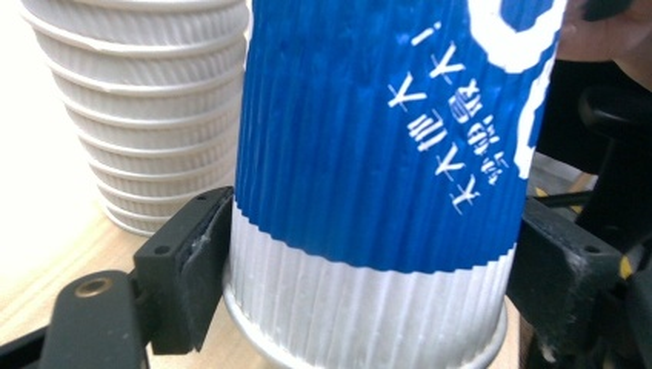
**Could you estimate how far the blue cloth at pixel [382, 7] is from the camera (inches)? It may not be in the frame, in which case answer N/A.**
N/A

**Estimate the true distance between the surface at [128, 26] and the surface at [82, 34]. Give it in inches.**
Approx. 0.6 in.

